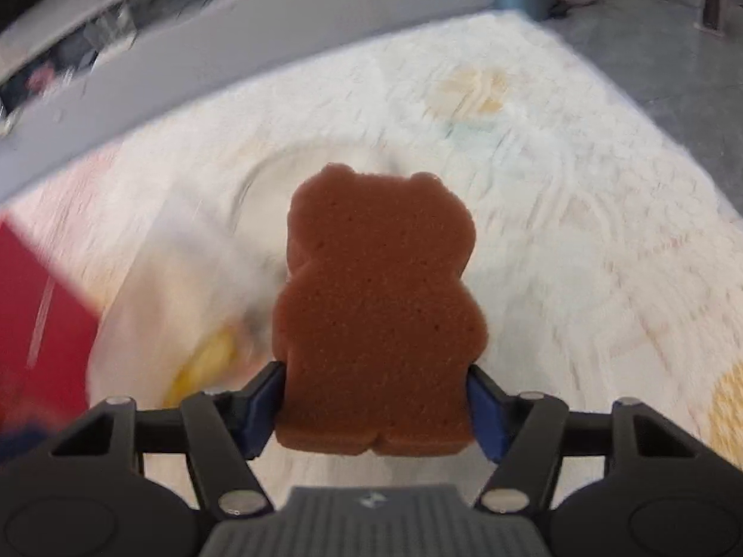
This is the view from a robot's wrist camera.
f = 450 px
**I need the width of the brown bear-shaped sponge.
A) 58 mm
B) 120 mm**
A)

**From where this photo was taken, how far away is the brown bear-shaped sponge?
A) 64 mm
B) 221 mm
C) 119 mm**
C)

